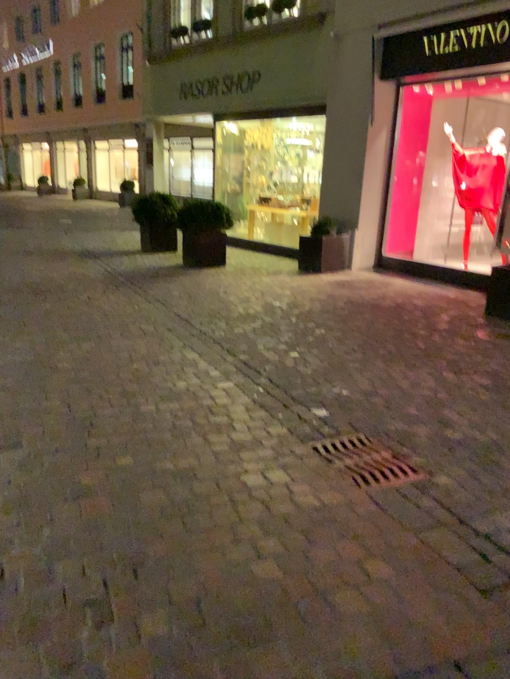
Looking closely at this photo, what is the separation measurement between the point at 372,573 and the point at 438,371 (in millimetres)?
2347

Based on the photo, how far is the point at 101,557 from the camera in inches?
75.1

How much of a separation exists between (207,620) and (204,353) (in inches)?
105

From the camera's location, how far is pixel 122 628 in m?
1.62

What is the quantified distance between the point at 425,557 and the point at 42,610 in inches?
51.2

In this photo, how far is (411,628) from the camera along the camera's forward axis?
1.69 meters

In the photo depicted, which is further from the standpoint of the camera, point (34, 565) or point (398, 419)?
point (398, 419)

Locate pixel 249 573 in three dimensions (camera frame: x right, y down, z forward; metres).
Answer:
(-0.01, 0.81, 1.89)

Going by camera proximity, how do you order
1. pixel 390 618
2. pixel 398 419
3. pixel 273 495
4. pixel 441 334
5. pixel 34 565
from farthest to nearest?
pixel 441 334, pixel 398 419, pixel 273 495, pixel 34 565, pixel 390 618

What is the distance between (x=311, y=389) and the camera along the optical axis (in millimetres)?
3633

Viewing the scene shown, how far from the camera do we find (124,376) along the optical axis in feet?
11.9

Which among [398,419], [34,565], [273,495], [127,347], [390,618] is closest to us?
[390,618]

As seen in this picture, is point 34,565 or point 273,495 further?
point 273,495

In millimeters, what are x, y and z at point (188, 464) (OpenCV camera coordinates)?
(-303, 613, 2602)

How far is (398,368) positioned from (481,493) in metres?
1.62

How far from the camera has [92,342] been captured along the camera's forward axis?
168 inches

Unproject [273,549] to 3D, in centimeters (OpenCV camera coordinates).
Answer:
(7, 78, 203)

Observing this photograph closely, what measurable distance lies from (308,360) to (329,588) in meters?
2.42

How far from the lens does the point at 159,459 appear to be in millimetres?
2625

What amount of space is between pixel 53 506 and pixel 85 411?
931mm

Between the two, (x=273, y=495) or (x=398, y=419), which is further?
(x=398, y=419)

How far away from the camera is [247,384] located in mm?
3662

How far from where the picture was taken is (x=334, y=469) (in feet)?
8.73
